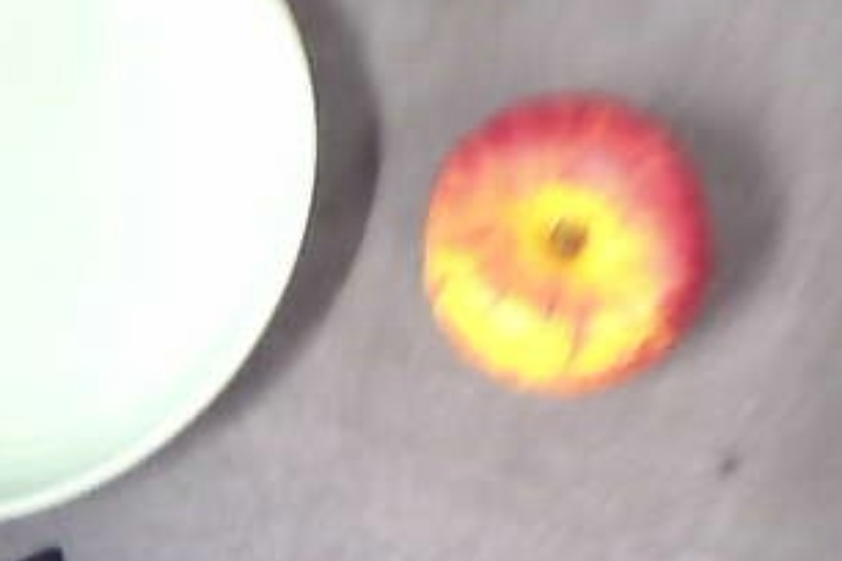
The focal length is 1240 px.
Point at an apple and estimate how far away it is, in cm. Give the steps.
Position in the image: (568, 226)
Edges: (568, 94), (568, 391)
Span in pixels = 391 - 94 = 297 px
True span: about 6.9 cm
Distance = focal length * true span / span in pixels = 1240 * 6.9 / 297 = 28.8 cm
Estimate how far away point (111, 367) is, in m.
0.359
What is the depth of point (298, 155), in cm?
34.5
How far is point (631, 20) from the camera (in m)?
0.354
